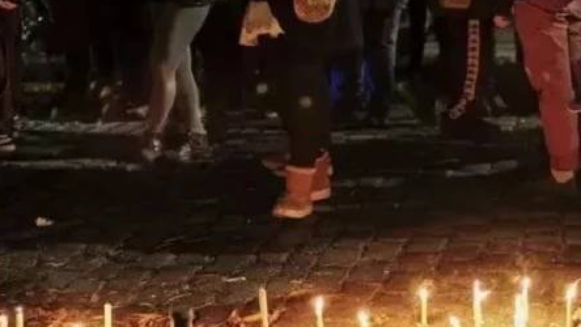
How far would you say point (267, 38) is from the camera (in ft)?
29.4

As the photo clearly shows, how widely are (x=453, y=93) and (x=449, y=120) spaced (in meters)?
0.21

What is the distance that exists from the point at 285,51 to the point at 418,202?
1.36 metres

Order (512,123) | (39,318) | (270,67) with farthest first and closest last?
(512,123) > (270,67) > (39,318)

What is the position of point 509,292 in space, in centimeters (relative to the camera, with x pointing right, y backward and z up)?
(106, -738, -62)

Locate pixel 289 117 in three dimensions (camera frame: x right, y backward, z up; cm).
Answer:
(0, -873, 26)

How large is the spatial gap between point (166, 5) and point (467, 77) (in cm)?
218

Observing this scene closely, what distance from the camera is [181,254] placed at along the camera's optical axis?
8.35m

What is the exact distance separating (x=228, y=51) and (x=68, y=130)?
4.65ft

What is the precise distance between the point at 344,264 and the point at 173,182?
2.42 meters

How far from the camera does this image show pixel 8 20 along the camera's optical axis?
11.5 m

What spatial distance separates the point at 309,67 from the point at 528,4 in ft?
4.48

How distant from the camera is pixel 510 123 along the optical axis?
38.4 feet

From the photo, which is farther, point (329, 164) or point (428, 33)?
point (428, 33)

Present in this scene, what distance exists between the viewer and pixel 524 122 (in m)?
11.8

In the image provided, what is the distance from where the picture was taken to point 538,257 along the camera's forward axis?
7993 mm

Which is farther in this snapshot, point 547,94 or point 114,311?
point 547,94

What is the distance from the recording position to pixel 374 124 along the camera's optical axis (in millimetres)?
11817

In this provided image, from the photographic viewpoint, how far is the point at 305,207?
900 cm

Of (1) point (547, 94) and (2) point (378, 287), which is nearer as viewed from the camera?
(2) point (378, 287)

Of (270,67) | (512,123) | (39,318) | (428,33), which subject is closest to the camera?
(39,318)

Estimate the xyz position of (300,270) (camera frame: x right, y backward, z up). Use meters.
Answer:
(0.05, -7.94, -0.55)

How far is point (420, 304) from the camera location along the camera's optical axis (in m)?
7.17
